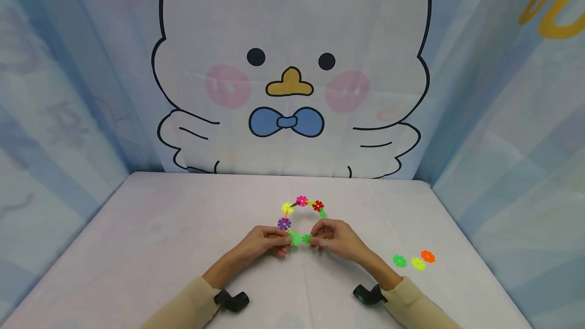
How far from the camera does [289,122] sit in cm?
64.3

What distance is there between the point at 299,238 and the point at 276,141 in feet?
1.058

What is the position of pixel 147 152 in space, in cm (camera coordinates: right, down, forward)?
(-44.6, -4.7, 69.1)

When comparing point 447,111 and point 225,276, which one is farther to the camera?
point 447,111

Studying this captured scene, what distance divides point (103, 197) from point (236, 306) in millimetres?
479

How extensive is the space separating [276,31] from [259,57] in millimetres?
68

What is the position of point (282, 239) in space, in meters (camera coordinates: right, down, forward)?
(-0.019, 0.186, 0.508)

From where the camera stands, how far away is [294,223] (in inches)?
23.97

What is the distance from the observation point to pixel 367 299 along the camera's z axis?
1.468ft

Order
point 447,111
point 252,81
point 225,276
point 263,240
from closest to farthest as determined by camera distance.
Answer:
point 225,276 < point 263,240 < point 252,81 < point 447,111

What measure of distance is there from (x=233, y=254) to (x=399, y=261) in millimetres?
393

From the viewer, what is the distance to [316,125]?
642 mm

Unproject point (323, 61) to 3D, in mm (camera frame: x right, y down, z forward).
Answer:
(78, -273, 523)

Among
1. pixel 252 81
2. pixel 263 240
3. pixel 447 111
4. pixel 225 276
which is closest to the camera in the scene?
pixel 225 276

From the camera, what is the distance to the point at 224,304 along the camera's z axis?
0.415m

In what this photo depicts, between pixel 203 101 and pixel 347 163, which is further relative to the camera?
pixel 347 163

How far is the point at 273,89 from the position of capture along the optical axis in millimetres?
568

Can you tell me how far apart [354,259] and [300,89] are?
0.465 m

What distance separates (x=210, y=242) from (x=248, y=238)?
10.6cm

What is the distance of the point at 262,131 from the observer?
2.129ft

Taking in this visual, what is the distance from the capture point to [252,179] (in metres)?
0.742

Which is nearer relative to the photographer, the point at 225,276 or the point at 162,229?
the point at 225,276

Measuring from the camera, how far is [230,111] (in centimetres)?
60.2
